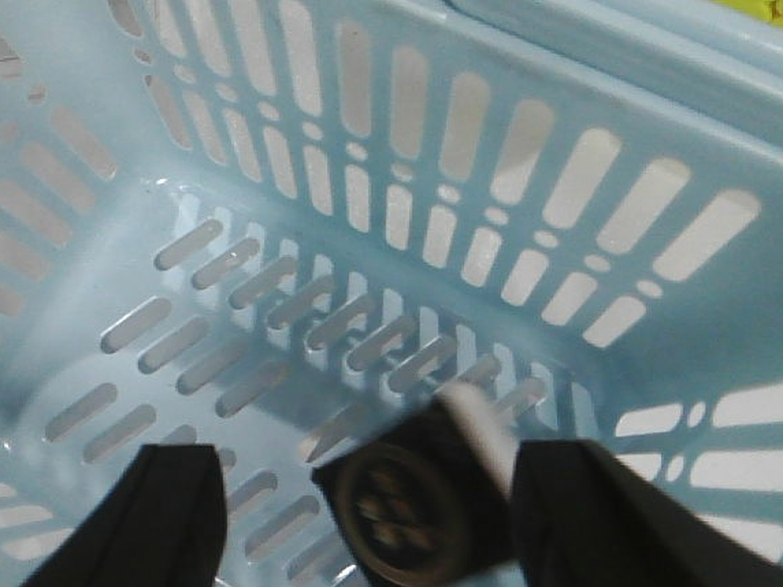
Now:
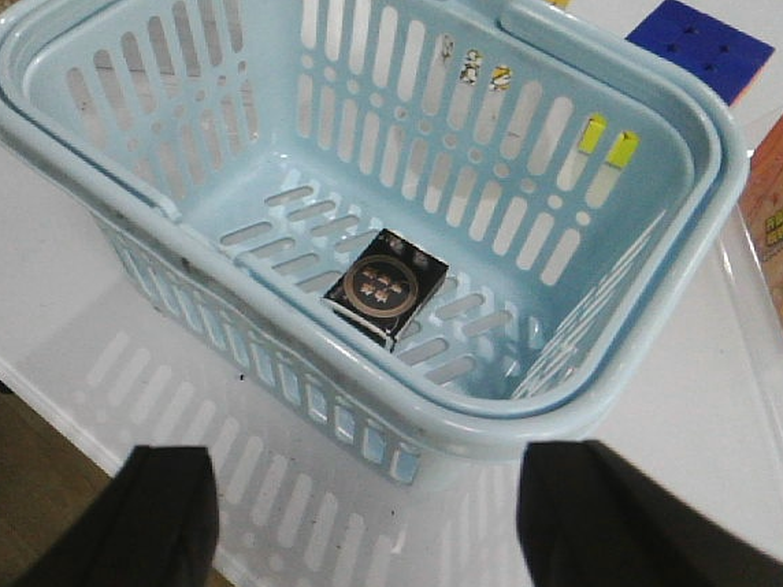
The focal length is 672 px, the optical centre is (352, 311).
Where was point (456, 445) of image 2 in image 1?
out of view
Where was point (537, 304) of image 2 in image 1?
[580, 363]
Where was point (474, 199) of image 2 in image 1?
[460, 240]
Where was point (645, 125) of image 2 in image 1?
[779, 186]
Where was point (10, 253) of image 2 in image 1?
out of view
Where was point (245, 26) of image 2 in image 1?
[10, 36]
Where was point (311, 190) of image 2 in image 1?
[219, 227]
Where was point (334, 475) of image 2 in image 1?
out of view
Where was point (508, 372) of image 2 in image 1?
hidden
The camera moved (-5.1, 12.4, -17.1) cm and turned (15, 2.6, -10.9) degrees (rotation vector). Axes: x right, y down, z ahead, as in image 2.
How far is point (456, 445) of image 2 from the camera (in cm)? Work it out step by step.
In image 1: out of view, so can't triangulate
Depth by eye ~ 22.8 cm
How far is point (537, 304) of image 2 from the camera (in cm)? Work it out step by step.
In image 1: (580, 363)
Lens distortion: small
With the camera's turn undone = (580, 363) rotated by (-15, -2.6, 10.9) degrees = (528, 588)
Shift in y = 588 - 304 = 284 px
Pixels from centre = 588 - 311 = 277 px
Depth = (focal length * move down - pixels from centre * move ahead) / shift = (672 * 12.4 - 277 * (-17.1)) / 284 = (8332.8 - (-4736.7)) / 284 = 13069.5 / 284 = 46.0 cm
